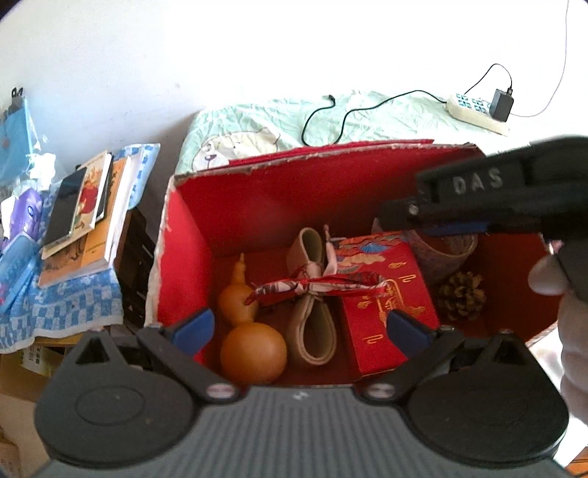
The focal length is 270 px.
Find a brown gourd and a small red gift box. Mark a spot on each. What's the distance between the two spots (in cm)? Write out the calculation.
Brown gourd: at (233, 309), depth: about 24.0 cm
Small red gift box: at (384, 253), depth: about 25.8 cm
Difference across the image: about 15.1 cm
Depth difference = 25.8 - 24.0 = 1.8 cm
Distance = sqrt(difference across the image^2 + depth difference^2) = sqrt(15.1^2 + 1.8^2) = 15.2 cm
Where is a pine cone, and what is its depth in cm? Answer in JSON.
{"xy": [460, 298], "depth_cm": 23.8}
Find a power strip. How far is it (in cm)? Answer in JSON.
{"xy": [474, 111], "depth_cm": 46.9}
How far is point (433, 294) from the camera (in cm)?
26.8
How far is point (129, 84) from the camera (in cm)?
43.6
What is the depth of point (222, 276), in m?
0.295
